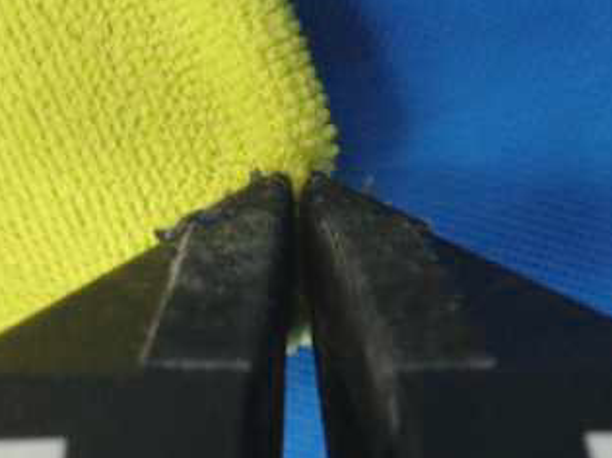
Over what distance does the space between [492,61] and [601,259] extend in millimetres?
30

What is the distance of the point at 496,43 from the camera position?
0.168 m

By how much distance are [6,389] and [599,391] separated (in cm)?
3.9

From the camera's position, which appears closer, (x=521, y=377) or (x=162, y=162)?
(x=521, y=377)

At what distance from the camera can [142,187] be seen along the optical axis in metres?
0.153

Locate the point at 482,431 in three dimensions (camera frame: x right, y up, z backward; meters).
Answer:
(0.011, -0.013, -0.081)

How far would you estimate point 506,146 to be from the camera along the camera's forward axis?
169 millimetres

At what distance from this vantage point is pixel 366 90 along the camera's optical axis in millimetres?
169

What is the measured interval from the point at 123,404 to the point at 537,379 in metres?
0.028

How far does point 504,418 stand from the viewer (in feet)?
0.269

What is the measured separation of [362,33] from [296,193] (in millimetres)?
31

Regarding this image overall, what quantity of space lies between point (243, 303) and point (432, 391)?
0.024m

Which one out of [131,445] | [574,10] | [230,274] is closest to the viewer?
[131,445]

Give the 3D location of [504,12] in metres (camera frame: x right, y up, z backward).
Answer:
(0.026, 0.029, -0.168)

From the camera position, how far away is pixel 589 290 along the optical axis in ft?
0.558

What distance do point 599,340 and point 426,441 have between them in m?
0.019

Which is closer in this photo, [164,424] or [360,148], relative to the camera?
[164,424]

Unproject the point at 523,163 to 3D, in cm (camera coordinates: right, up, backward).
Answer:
(2.9, 0.9, -17.0)

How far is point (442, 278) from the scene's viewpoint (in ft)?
0.360

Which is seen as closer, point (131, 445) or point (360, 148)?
point (131, 445)

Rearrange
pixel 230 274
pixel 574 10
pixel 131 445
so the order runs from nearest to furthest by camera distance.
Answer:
pixel 131 445 → pixel 230 274 → pixel 574 10

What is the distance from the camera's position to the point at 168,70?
0.151 meters

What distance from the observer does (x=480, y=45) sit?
168mm
